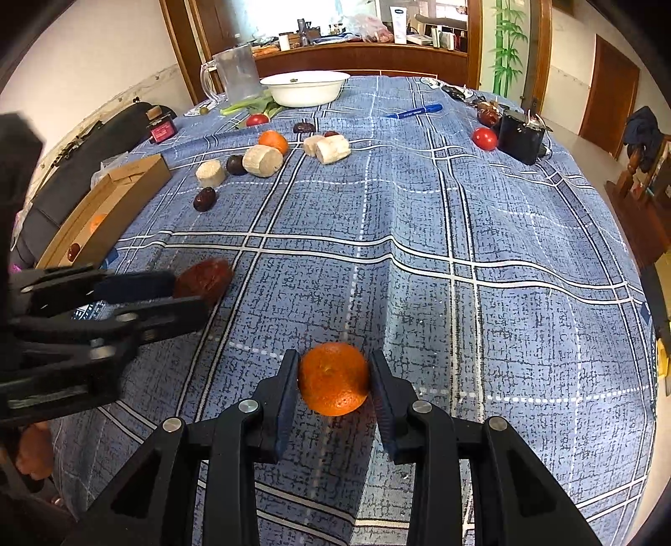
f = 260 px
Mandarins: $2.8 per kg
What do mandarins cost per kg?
Mandarins cost $2.8 per kg.

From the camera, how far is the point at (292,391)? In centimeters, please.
Maybe 9.4 cm.

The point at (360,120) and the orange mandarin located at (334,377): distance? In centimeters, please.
About 30.7 cm, straight-line.

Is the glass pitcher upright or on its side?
The glass pitcher is standing upright.

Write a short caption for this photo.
A robot gripper holds a fruit above a cloth-covered table scattered with food and other items.

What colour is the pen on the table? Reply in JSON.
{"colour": "blue"}

